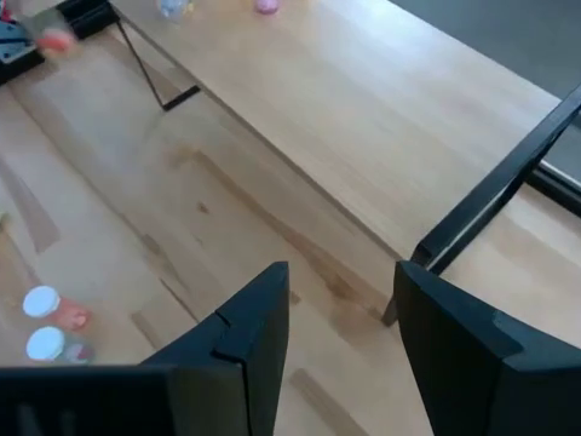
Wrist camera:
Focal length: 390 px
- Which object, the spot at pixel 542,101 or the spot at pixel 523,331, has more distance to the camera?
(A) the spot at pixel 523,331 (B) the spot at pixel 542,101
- B
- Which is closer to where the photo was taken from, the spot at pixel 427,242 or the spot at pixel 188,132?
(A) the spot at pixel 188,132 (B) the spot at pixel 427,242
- B
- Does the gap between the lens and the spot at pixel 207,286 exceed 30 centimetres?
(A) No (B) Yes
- B
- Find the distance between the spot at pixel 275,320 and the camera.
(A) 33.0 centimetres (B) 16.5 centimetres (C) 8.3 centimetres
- C
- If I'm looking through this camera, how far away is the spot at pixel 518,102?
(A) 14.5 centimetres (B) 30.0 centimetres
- B
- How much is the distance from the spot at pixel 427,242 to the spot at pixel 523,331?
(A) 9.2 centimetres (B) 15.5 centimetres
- B
